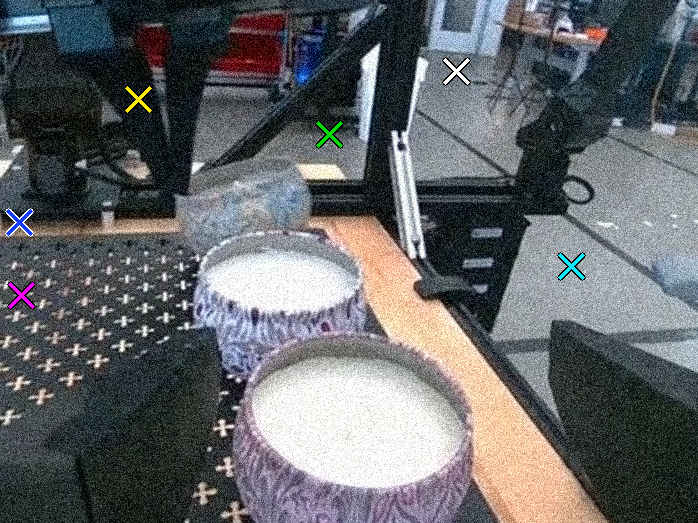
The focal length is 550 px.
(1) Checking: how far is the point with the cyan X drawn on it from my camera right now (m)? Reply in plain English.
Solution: It's roughly 2.589 metres from the lens.
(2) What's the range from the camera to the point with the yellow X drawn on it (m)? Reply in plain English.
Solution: That's 0.227 metres.
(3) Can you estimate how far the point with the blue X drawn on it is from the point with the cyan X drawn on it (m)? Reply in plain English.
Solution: They're about 2.466 metres apart.
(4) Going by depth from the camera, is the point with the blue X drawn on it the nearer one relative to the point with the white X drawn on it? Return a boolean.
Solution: True
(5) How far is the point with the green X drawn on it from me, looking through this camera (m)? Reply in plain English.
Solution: Its depth is about 3.881 metres.
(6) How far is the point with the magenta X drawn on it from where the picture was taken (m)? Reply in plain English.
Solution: 0.440 metres.
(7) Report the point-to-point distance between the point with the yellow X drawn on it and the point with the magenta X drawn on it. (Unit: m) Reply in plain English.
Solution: roughly 0.294 metres
